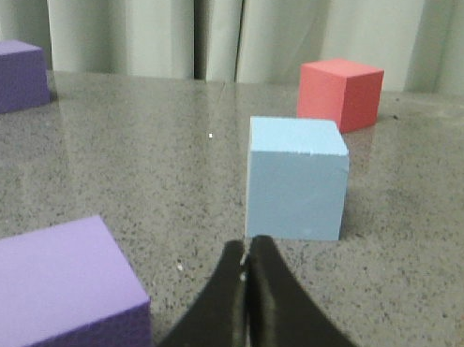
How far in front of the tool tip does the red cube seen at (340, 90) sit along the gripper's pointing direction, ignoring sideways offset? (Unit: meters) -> Looks like 0.345 meters.
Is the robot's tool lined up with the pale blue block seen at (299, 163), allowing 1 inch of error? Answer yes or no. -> no
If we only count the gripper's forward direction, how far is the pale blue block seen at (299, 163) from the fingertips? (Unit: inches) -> Estimated 6.1 inches.
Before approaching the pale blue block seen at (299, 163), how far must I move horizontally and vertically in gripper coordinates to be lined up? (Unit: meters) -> Move 0.027 meters right and 0.034 meters down.
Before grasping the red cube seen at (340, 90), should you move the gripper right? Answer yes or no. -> yes
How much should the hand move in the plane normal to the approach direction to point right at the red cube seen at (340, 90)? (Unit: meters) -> Move 0.086 meters right and 0.035 meters down.
